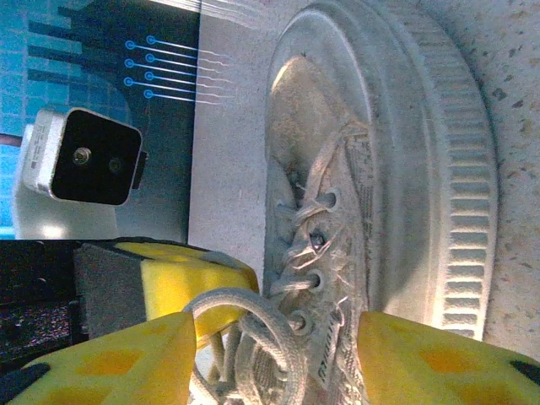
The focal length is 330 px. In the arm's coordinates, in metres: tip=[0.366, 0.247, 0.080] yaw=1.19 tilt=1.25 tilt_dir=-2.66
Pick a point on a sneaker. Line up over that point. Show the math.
Sneaker: pixel (388, 169)
Spot straight below the gripper: (340, 323)
Offset right in the image: about 0.016 m
Offset up in the image: about 0.045 m
Image right, in the arm's axes = (cos(yaw), sin(yaw)) = (cos(1.19), sin(1.19)) = (0.372, 0.928)
Image up, in the arm's axes = (-sin(yaw), cos(yaw)) = (-0.928, 0.372)
Move = offset right * image right + offset up * image up = 0.016 * (0.372, 0.928) + 0.045 * (-0.928, 0.372) = (-0.036, 0.032) m
New position = tip + move = (0.366, 0.247) + (-0.036, 0.032) = (0.330, 0.279) m
Length of the move = sqrt((-0.036)^2 + 0.032^2) = 0.048 m
Already lined up (within 0.02 m)? 0.048 >= 0.02, so no
